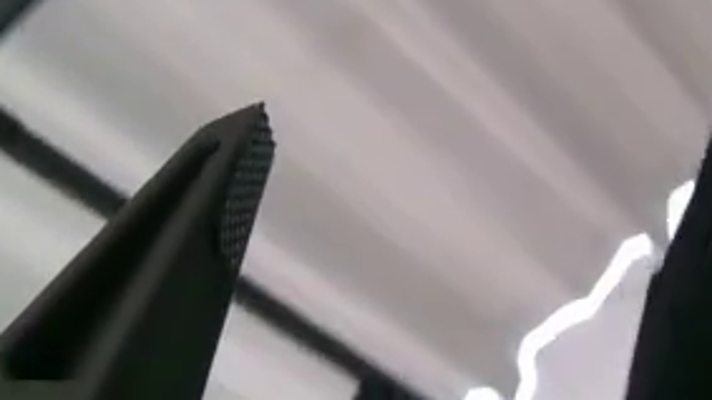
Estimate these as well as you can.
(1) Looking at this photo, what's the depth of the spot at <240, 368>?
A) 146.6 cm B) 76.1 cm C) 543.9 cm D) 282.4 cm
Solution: A) 146.6 cm
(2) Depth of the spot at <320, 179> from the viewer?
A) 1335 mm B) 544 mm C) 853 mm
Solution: A) 1335 mm
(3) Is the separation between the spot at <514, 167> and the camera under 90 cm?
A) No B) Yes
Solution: A) No
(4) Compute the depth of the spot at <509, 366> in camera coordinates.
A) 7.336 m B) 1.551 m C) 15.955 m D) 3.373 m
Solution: B) 1.551 m
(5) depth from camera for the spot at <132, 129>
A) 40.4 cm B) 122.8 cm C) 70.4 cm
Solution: B) 122.8 cm
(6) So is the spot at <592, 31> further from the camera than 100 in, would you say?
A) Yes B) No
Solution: B) No
